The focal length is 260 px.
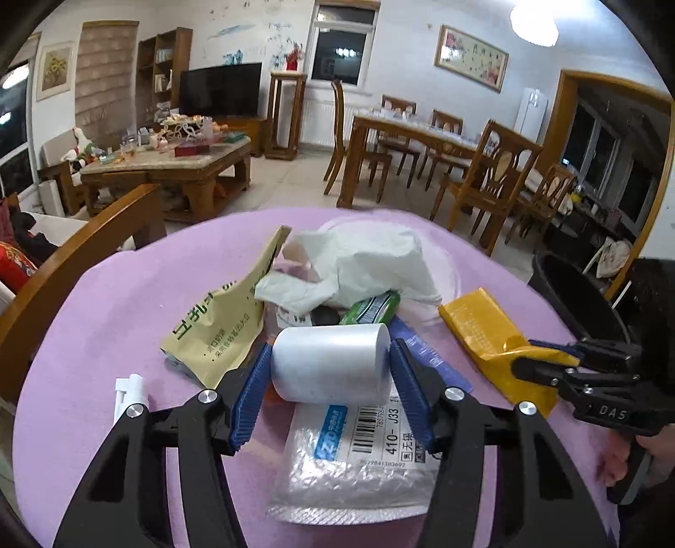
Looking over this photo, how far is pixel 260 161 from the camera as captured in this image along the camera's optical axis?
2999mm

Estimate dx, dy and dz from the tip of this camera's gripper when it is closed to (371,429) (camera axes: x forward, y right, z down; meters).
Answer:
(-0.016, 0.019, 0.037)

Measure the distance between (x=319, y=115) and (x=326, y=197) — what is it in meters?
1.738

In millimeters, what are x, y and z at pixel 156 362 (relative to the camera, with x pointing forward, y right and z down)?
(158, -131, 58)

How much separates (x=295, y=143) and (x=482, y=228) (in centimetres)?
255.7

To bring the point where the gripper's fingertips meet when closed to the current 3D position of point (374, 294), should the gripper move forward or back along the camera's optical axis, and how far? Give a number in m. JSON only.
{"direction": "forward", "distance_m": 0.076}

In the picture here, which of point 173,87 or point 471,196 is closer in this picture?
point 471,196

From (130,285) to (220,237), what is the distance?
0.118 metres

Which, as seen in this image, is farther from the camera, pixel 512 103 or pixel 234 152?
pixel 512 103

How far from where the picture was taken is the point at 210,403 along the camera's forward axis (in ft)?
0.231

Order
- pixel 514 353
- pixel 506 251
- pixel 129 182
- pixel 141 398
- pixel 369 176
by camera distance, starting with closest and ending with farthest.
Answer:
pixel 141 398 → pixel 514 353 → pixel 129 182 → pixel 506 251 → pixel 369 176

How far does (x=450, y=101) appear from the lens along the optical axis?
9.052ft

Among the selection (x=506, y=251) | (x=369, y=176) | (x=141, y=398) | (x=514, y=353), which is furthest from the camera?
(x=369, y=176)

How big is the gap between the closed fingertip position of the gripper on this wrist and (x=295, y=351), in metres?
0.023

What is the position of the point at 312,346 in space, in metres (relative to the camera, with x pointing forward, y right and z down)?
(0.114, -0.009, 0.027)

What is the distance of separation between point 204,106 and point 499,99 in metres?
4.225

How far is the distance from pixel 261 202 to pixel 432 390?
7.343 feet

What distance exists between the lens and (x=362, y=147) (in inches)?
72.97

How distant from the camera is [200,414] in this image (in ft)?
0.213

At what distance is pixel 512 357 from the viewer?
6.30 inches

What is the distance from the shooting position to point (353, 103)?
3072 millimetres

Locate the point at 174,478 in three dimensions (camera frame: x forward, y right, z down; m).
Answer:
(0.103, -0.094, 0.115)

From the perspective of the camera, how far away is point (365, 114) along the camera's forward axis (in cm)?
171.7

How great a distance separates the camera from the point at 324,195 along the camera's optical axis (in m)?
2.386

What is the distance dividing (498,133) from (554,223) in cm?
186.9

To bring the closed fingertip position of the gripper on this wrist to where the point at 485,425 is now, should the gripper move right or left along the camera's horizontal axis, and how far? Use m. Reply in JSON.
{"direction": "right", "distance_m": 0.047}

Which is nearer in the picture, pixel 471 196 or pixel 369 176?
pixel 471 196
